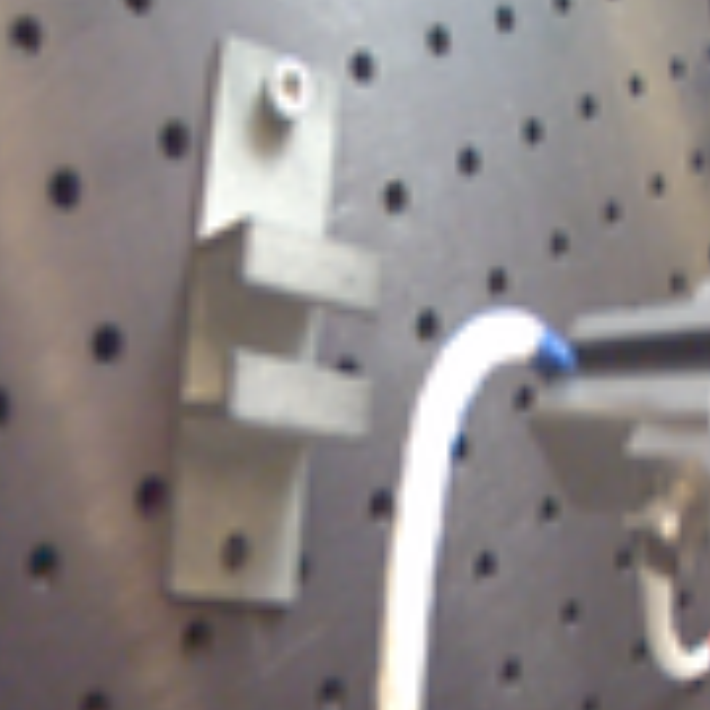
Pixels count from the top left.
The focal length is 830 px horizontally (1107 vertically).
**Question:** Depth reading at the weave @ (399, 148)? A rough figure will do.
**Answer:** I'd need a view that shows the weave, and this one doesn't.

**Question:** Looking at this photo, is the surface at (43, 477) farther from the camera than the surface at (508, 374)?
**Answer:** No

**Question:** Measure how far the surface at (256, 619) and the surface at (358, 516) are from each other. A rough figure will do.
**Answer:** 0.03 m

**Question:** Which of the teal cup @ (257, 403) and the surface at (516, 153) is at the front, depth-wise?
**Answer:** I can't find the teal cup in this picture.

